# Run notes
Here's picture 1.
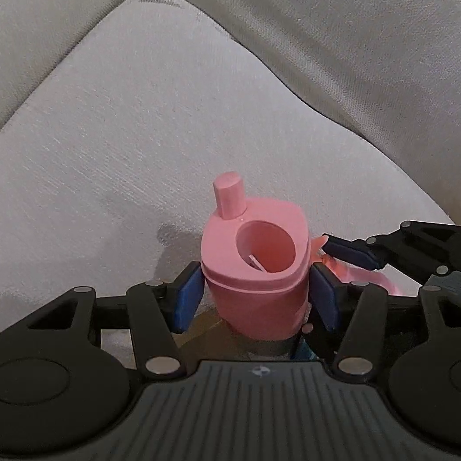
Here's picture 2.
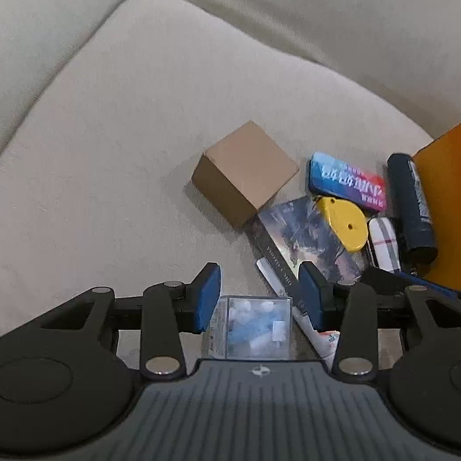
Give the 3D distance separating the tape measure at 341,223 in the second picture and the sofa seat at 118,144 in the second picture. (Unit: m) roughly 0.206 metres
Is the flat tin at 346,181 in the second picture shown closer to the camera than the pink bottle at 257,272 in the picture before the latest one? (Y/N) N
